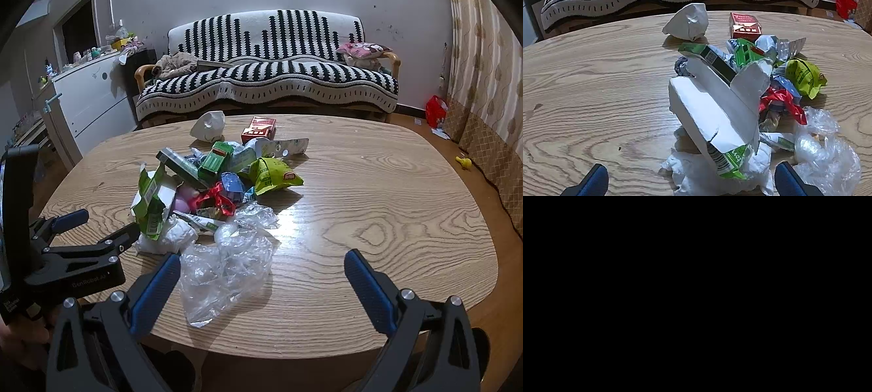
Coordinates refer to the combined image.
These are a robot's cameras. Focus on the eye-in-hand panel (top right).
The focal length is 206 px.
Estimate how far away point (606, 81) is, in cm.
31.4
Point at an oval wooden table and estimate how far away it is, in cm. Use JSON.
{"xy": [554, 103], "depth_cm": 28.4}
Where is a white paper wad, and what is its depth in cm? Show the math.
Pixel: (689, 23)
Opposite edges: (673, 15), (708, 27)
Size in the image = √((708 − 673)² + (27 − 15)²) = 37 px
Real size ≈ 6.5 cm
Distance from the camera = focal length × real size / size in the image = 206 × 6.5 / 37 = 36.2 cm
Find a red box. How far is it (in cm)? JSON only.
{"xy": [744, 25], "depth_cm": 37.5}
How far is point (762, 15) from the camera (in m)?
0.468
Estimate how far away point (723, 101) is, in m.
0.161
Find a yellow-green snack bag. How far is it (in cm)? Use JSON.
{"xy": [804, 75], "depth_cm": 23.7}
